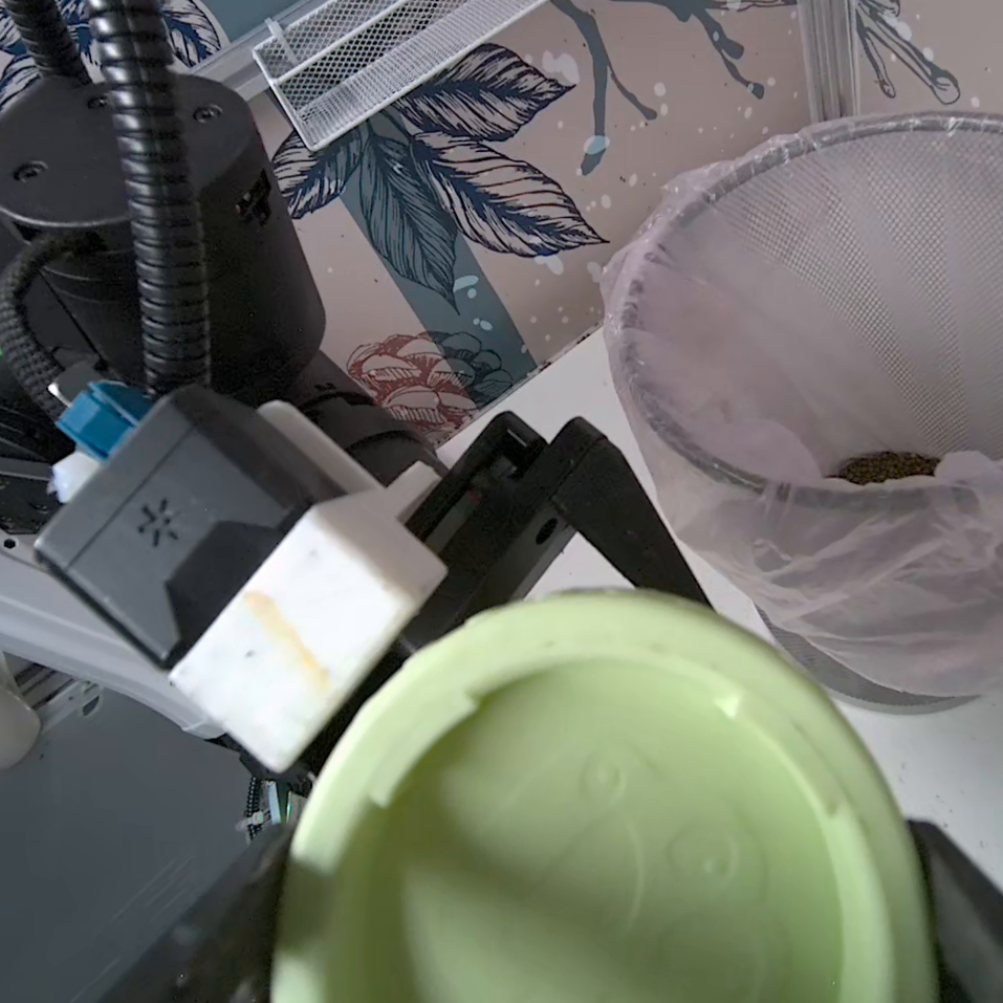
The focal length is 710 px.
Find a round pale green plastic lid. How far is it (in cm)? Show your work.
Location: (602, 879)
Endpoints: (292, 842), (911, 842)
Size in pixels = 911 - 292 = 619 px
Real size ≈ 7.4 cm
Distance from the camera = focal length · real size / size in pixels = 710 · 7.4 / 619 = 8.5 cm
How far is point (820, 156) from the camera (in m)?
0.392
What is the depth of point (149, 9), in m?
0.105
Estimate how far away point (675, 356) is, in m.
0.347
